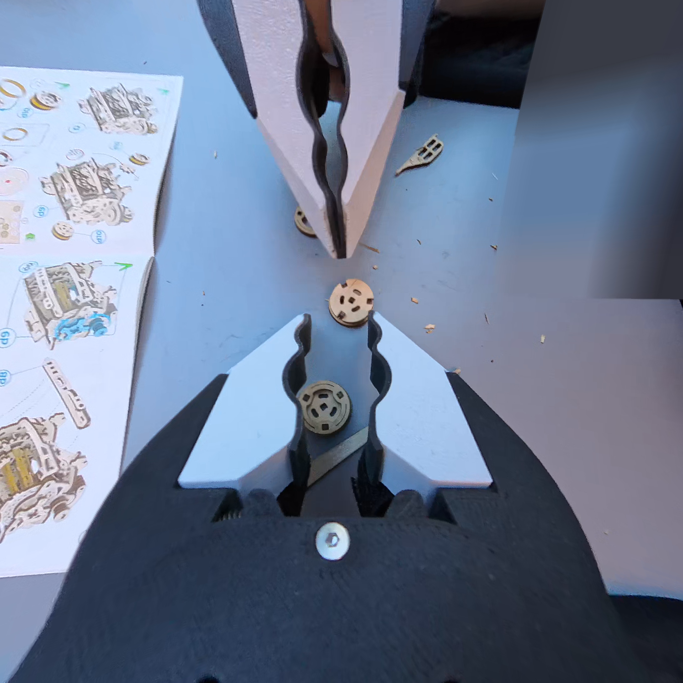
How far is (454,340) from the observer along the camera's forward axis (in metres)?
0.17

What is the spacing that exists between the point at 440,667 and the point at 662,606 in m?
0.17

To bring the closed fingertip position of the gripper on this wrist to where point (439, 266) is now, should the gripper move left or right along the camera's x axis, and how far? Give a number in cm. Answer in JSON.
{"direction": "right", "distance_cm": 6.3}

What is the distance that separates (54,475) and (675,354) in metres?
0.34

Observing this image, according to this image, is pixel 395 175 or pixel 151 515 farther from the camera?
pixel 395 175

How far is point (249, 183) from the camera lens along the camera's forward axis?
18.9 centimetres

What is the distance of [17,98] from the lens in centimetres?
19.5

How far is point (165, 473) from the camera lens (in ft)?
0.21

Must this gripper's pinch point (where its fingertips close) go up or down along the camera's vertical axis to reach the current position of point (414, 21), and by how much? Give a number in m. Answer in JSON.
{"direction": "up", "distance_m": 0.097}

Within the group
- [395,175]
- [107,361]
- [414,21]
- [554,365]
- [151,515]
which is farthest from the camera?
[395,175]

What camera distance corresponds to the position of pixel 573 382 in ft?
0.54

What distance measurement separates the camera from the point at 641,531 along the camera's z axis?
14.3 cm

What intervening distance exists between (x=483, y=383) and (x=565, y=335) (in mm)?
63

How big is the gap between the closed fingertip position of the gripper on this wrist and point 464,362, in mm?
76

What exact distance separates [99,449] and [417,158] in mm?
256

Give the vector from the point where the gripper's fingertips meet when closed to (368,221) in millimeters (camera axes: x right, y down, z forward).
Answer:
(18, -64, 35)

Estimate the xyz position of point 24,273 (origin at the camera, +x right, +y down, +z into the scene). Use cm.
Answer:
(-17.0, -3.6, 15.4)

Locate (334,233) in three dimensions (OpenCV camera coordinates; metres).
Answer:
(-0.003, -0.050, 0.132)

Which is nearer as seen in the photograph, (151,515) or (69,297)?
(151,515)

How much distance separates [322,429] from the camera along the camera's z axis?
14.3 centimetres

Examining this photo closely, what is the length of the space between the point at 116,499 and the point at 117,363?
111mm

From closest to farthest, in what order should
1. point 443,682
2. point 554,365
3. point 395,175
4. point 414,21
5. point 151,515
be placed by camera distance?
point 443,682 → point 151,515 → point 414,21 → point 554,365 → point 395,175

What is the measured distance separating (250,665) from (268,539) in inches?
0.58

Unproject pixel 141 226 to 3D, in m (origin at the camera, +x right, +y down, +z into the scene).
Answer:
(-0.119, -0.068, 0.170)

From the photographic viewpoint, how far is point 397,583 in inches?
1.78

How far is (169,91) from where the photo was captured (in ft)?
0.68

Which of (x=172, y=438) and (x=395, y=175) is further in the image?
(x=395, y=175)
